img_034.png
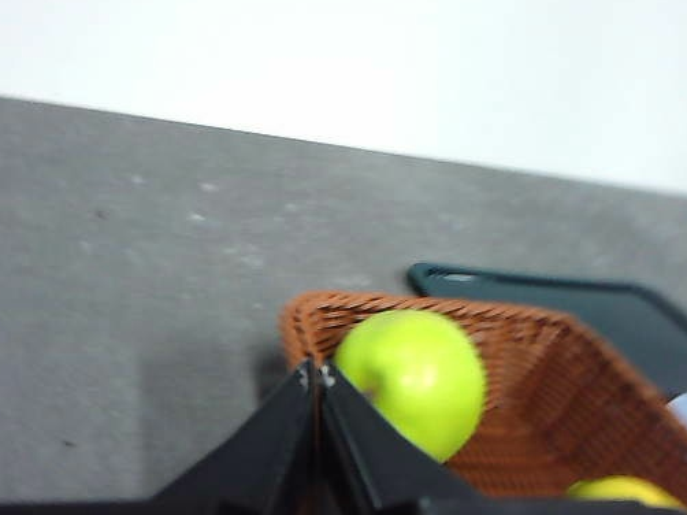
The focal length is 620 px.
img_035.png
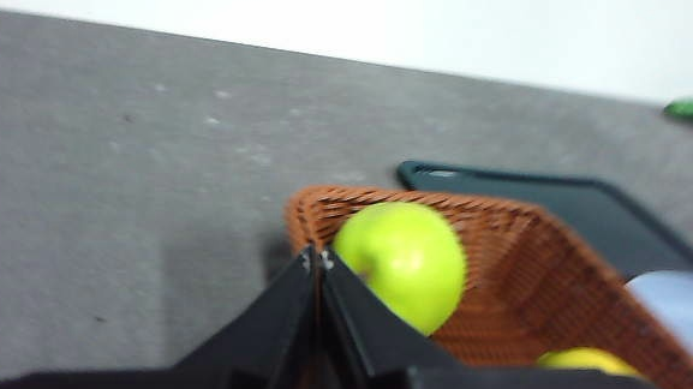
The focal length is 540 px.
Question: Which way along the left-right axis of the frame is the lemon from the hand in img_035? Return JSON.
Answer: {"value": "right"}

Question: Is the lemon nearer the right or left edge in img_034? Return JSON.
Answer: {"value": "right"}

